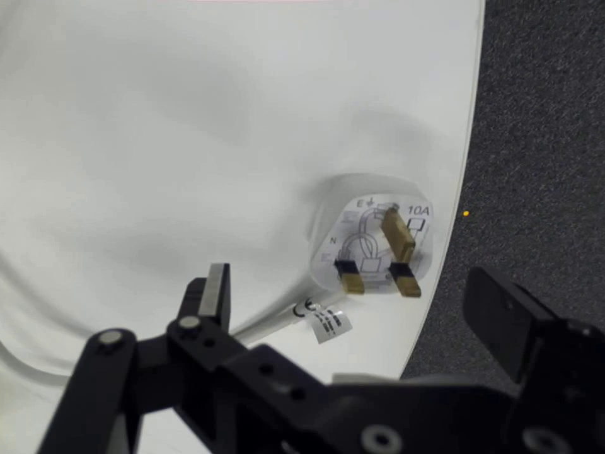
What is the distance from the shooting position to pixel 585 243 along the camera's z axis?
1.18 meters

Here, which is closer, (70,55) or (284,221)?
(70,55)

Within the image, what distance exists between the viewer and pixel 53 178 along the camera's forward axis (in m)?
0.17

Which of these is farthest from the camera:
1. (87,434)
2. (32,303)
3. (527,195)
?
(527,195)

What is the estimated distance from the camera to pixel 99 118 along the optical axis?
6.00 inches

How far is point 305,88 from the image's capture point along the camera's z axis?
15.4 centimetres

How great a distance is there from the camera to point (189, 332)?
0.11m

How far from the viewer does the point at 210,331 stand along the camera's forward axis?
0.11 meters

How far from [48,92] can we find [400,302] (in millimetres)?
180

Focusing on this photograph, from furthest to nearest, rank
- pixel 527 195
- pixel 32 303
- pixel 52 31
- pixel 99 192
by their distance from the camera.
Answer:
1. pixel 527 195
2. pixel 32 303
3. pixel 99 192
4. pixel 52 31

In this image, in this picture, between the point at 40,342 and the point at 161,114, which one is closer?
the point at 161,114

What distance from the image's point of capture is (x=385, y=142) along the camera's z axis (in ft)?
0.55

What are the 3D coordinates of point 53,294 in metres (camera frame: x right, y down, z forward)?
(-0.122, 0.033, 0.201)

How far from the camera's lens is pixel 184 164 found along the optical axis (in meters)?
0.17

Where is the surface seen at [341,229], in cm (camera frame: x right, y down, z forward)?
(1.5, 0.1, 16.6)

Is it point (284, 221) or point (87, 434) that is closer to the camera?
point (87, 434)

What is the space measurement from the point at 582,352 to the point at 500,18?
34.69 inches

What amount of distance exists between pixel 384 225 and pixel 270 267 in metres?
0.06

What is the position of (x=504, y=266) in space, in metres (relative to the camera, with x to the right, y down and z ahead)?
(0.533, 0.105, 1.206)

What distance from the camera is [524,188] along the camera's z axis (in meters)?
1.06

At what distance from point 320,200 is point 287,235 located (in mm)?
22

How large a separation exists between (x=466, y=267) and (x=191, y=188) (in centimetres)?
113.5

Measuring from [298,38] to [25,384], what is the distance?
24.6 centimetres
